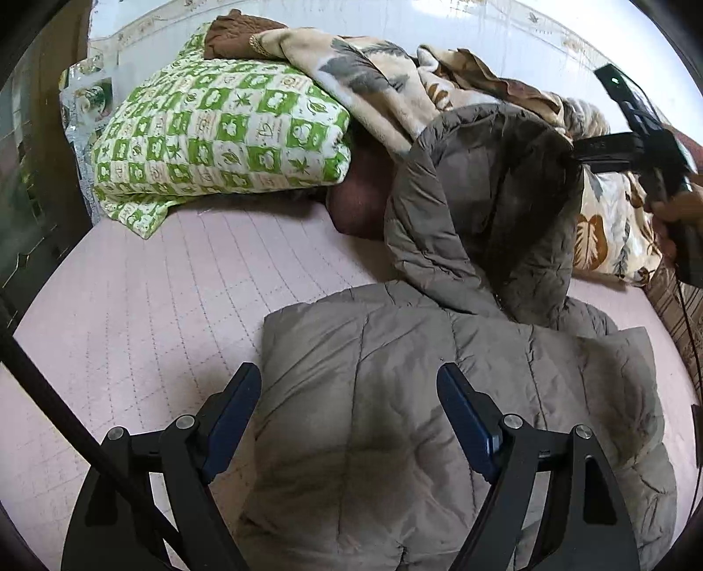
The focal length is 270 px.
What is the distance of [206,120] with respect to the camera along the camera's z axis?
0.259 m

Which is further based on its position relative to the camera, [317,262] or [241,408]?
[317,262]

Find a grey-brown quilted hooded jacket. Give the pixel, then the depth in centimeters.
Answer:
(404, 381), 16.3 centimeters

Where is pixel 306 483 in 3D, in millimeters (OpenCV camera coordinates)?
(-24, 104, 120)

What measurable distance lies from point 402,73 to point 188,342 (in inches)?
18.74

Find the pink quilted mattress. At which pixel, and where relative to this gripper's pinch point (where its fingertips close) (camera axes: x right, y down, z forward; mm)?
[154, 299], offset (-242, -27, 140)

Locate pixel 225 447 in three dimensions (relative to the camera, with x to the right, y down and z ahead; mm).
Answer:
(-40, 49, 70)

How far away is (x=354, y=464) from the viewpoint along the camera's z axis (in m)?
0.126

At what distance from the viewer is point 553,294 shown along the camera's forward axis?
0.279 m

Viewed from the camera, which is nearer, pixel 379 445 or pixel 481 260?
pixel 379 445

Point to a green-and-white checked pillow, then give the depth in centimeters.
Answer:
[220,136], 26.8 centimeters

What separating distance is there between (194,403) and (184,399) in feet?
0.038

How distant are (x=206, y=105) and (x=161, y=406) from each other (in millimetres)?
357

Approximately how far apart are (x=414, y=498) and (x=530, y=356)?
15.1 cm

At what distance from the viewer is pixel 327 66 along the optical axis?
9.95 inches

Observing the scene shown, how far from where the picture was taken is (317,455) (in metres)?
0.131

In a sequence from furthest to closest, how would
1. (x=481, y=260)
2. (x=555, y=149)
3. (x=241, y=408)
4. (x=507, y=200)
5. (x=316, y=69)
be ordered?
(x=481, y=260) > (x=507, y=200) > (x=316, y=69) > (x=555, y=149) > (x=241, y=408)

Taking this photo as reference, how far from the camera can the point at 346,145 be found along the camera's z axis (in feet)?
1.058

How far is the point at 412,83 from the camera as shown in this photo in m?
0.307

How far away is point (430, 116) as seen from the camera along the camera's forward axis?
299 mm
